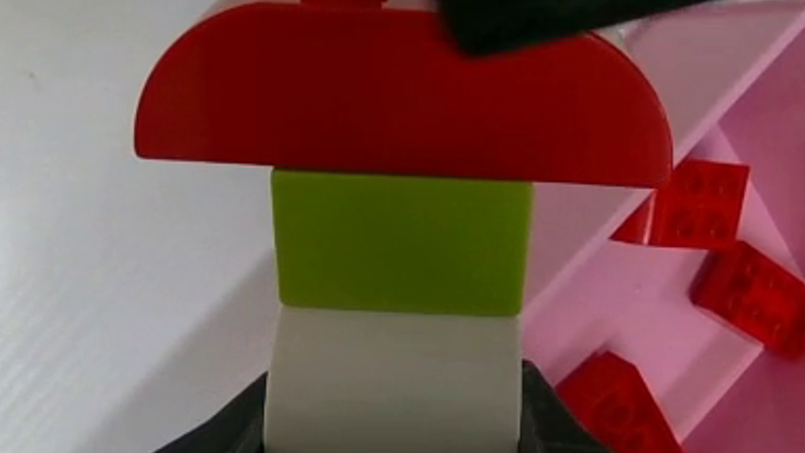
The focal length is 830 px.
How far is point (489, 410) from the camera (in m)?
0.103
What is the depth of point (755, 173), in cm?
34.2
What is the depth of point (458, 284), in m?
0.106
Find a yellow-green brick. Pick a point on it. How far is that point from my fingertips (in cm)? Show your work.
Where the fingertips would meet: pixel (389, 381), depth ≈ 14.9 cm
Yellow-green brick: pixel (378, 244), depth ≈ 10.3 cm
Ahead = object depth - fingertip depth = 10.3 - 14.9 = -4.6 cm
Right of the fingertips ≈ 0.0 cm
Down from the fingertips ≈ -2.2 cm
Total distance = sqrt(ahead^2 + right^2 + down^2) = sqrt((-4.6)^2 + 0.0^2 + (-2.2)^2) = 5.1 cm
